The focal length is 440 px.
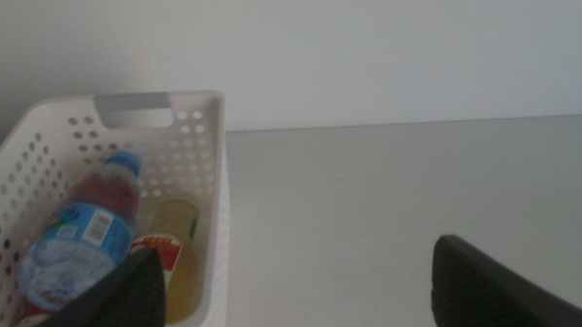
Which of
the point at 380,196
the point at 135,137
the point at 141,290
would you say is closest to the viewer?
the point at 141,290

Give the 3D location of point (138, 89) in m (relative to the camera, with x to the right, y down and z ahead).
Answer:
(-0.205, -0.100, 0.595)

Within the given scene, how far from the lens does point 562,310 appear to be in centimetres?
7.9

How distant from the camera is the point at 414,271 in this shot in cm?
43.8

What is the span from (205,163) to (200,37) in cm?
17.7

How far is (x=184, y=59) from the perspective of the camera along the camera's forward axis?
569 mm

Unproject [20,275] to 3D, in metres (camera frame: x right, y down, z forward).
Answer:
(-0.201, 0.083, 0.329)

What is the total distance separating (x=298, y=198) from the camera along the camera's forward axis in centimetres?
52.9

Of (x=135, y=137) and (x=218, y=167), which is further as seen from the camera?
(x=135, y=137)

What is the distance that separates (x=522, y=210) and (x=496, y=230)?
49mm

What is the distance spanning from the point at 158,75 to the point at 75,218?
0.296 metres

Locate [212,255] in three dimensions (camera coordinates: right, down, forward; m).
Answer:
(-0.048, 0.056, 0.272)

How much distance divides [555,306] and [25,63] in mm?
639

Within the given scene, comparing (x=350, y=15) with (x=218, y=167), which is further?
(x=350, y=15)

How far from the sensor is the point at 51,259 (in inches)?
12.66

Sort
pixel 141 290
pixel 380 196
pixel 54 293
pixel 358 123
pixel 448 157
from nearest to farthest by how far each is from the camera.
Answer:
pixel 141 290
pixel 54 293
pixel 380 196
pixel 448 157
pixel 358 123

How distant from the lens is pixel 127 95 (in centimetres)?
43.0

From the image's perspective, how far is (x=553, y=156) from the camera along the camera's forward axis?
0.574 meters

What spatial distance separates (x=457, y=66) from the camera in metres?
0.595

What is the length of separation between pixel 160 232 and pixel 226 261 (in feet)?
0.238

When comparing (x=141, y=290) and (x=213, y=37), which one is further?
(x=213, y=37)

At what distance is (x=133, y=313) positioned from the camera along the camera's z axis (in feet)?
0.320

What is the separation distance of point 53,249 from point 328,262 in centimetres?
25.1
